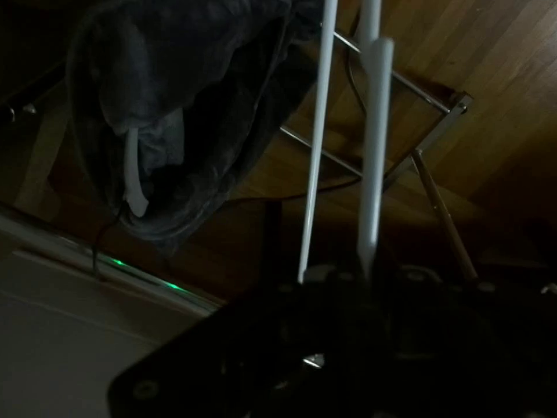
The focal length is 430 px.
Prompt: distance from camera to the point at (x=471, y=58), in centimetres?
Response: 105cm

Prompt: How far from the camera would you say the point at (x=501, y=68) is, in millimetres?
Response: 1063mm

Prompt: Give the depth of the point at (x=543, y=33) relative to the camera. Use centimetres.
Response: 101cm

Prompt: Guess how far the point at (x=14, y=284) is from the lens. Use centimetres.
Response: 134cm

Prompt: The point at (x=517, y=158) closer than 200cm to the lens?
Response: yep

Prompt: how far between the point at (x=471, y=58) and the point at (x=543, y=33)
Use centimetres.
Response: 17cm

